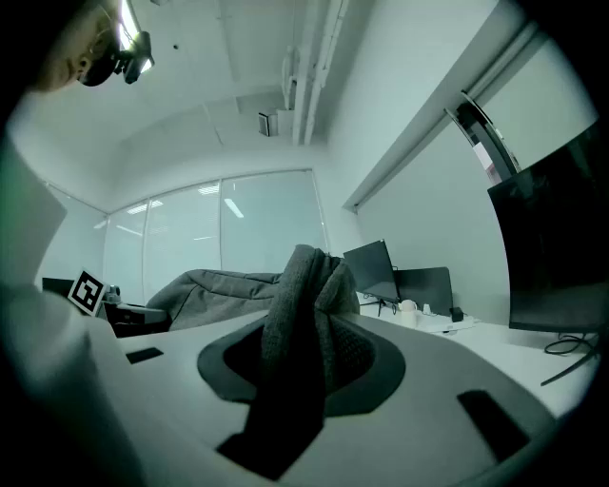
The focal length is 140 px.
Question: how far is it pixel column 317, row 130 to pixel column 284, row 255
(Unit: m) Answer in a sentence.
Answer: Pixel column 284, row 255 lies at a distance from pixel column 317, row 130 of about 1.82 m.

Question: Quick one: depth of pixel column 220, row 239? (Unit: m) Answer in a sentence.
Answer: The range from the camera to pixel column 220, row 239 is 1.37 m.

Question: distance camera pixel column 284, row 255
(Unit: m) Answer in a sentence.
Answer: Measured from the camera, pixel column 284, row 255 is 1.43 m away.

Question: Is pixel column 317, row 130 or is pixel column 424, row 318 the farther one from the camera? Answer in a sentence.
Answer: Comparing pixel column 317, row 130 with pixel column 424, row 318, the object at greater depth is pixel column 317, row 130.

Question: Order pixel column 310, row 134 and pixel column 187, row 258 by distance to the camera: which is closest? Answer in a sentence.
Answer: Comparing pixel column 310, row 134 with pixel column 187, row 258, the nearer to the camera is pixel column 187, row 258.

